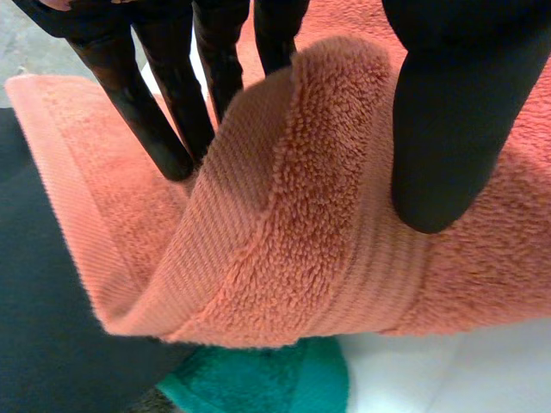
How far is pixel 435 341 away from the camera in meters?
0.12

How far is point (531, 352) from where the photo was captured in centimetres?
11.2

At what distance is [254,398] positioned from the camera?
12.7 centimetres

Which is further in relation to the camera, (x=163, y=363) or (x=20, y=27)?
(x=20, y=27)

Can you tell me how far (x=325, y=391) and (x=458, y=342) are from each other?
0.05m

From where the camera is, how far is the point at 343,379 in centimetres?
13.2

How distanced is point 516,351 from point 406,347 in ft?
0.12

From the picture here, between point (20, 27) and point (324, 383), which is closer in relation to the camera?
point (324, 383)

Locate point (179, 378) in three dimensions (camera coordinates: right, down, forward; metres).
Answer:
(-0.039, 0.068, 0.134)

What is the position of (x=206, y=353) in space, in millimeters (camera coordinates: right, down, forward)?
(-29, 59, 139)

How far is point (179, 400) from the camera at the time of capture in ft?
0.43

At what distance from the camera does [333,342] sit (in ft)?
0.46

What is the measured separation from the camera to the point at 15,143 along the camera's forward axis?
0.561ft

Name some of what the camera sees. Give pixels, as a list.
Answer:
- rumpled dark garment [42, 309]

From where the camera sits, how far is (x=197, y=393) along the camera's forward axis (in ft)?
0.43

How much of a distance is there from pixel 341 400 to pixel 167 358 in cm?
6.8

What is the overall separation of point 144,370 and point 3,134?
14.5 centimetres
